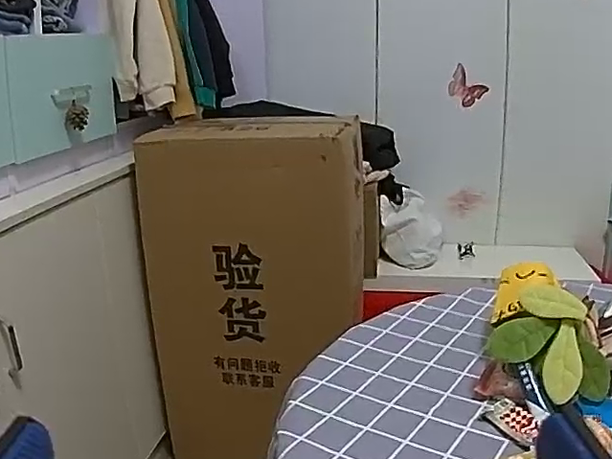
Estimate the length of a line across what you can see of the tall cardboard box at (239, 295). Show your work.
True size: about 47.1 cm
Opposite edges: (147, 298), (360, 293)
Size in pixels = sqrt((360 - 147)^2 + (298 - 293)^2) = 213 px
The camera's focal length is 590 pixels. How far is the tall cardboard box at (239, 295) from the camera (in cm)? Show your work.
Depth = focal length * true size / size in pixels = 590 * 47.1 / 213 = 130.5 cm
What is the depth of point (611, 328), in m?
0.48
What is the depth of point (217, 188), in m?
1.18
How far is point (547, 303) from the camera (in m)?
0.45
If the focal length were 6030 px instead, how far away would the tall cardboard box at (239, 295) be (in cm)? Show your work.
Depth = focal length * true size / size in pixels = 6030 * 47.1 / 213 = 1333.4 cm
